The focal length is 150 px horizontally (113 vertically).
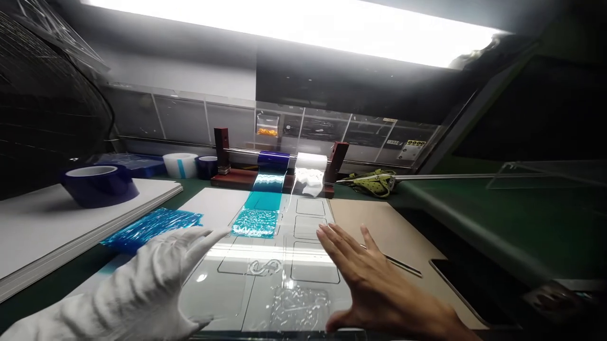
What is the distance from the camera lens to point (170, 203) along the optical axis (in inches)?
21.00

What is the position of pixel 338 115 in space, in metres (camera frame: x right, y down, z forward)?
(0.168, -0.328, 0.662)

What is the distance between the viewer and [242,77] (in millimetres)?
609

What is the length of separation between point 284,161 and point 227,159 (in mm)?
270

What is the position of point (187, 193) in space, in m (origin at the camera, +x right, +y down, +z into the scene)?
(-0.468, 0.128, 0.604)

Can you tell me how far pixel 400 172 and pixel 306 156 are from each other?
0.674 metres

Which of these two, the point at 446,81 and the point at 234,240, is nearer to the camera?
the point at 234,240

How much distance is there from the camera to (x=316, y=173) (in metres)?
0.638

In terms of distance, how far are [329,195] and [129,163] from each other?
935 mm

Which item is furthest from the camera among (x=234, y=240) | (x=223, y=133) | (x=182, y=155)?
(x=182, y=155)

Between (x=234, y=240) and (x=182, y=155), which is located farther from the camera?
(x=182, y=155)

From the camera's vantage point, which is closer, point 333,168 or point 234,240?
point 234,240

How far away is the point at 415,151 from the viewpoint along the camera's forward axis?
0.793 metres

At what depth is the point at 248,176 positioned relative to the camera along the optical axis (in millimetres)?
697

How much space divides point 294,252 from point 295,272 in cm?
6.0

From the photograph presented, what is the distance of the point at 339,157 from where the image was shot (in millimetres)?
648

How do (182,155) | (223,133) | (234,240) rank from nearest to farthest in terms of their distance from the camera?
1. (234,240)
2. (223,133)
3. (182,155)

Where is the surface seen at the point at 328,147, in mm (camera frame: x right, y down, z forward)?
(155, -176, 841)

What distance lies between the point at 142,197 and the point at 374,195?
0.974 m

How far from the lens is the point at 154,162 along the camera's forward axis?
690 mm

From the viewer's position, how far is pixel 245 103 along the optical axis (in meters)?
0.651

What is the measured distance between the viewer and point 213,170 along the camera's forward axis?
0.702 m

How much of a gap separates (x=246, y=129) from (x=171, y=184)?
874 millimetres
